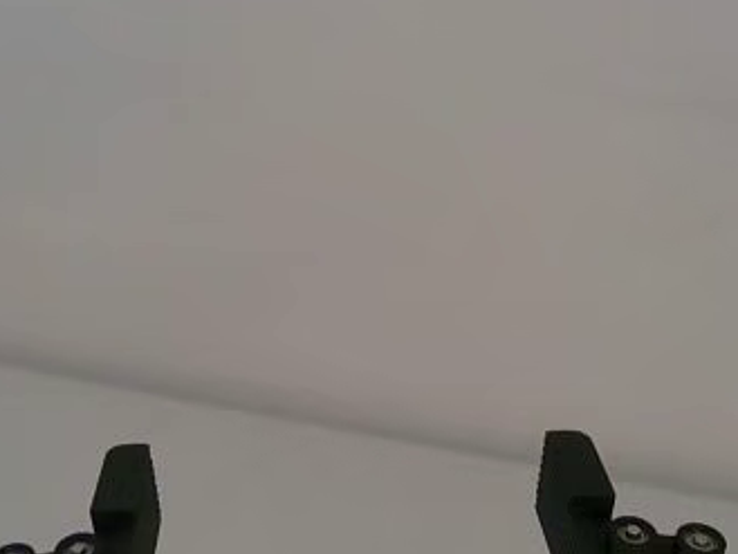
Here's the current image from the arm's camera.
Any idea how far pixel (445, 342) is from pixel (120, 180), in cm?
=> Estimated: 16.7cm.
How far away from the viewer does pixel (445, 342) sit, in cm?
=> Pixel (445, 342) sits about 41.2cm away.
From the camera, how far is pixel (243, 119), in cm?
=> It's 38.0cm away.
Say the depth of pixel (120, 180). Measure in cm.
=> Approximately 40.5cm.
